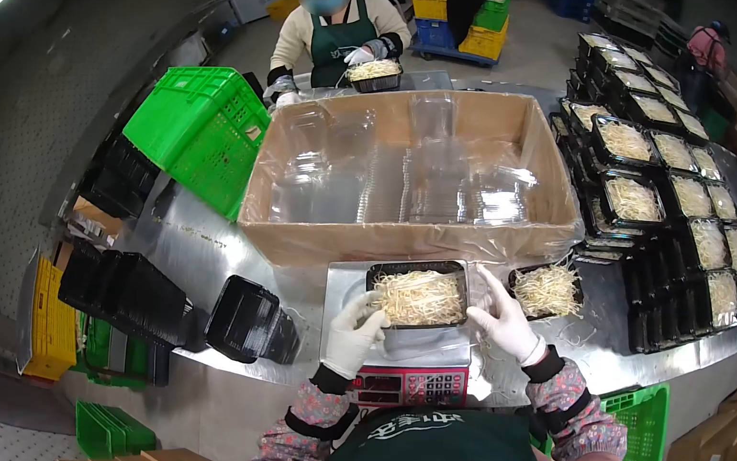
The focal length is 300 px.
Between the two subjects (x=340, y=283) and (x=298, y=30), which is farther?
(x=298, y=30)

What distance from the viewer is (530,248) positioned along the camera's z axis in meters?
0.541

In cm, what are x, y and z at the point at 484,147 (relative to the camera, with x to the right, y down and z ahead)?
(34.4, -25.0, 81.0)

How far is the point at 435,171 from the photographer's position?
0.774 m

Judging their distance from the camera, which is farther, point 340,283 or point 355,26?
point 355,26

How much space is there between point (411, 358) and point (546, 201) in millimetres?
482

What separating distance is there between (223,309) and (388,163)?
64.4cm

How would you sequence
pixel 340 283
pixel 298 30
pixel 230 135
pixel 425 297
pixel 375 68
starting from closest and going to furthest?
pixel 425 297, pixel 340 283, pixel 230 135, pixel 375 68, pixel 298 30

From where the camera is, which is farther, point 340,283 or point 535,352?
point 340,283

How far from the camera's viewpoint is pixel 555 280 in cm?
53.9

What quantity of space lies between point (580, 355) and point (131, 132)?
1.458 m

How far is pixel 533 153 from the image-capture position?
27.05 inches

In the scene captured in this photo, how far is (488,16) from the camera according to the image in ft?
5.595

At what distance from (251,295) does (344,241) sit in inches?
10.94

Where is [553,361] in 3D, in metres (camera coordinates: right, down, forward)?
(0.277, 0.189, 0.343)

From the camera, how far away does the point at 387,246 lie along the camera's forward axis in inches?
23.27

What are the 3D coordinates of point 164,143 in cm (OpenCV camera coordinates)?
(-51.2, -23.0, 59.3)

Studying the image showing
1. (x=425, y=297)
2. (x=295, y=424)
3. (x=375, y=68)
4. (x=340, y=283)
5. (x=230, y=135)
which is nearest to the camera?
(x=295, y=424)

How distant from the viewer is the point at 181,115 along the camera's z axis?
619 millimetres

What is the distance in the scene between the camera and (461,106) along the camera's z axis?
0.743 metres

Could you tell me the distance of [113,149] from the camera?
83.8cm

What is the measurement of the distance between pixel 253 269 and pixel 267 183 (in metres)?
0.253

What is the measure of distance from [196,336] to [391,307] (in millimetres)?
605
